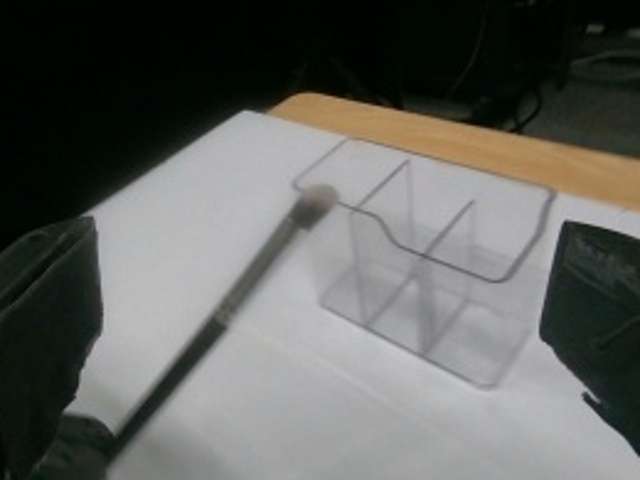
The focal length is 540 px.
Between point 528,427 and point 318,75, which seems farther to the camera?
point 318,75

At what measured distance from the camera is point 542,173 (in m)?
0.486

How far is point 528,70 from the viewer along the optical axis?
1717mm

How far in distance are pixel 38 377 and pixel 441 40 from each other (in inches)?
68.40

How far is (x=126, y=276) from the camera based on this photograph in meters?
0.423

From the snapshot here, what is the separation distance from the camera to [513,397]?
0.306 m

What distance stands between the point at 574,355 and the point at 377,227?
0.652 feet

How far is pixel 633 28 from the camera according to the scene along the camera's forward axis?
2006 mm

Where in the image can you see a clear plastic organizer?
[436, 259]

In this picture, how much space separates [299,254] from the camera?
415 millimetres

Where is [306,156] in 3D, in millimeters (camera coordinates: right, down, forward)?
(-14, -83, 525)

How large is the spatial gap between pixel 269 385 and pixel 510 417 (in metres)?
0.136

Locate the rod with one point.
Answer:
[240, 296]

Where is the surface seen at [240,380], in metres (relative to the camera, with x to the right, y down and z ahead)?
(-0.051, 0.088, 0.334)

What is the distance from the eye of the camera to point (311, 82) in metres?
1.556

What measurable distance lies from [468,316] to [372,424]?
0.081 m

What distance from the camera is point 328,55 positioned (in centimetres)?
151.1

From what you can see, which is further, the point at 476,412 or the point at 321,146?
the point at 321,146

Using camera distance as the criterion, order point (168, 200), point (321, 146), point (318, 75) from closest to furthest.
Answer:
point (168, 200), point (321, 146), point (318, 75)
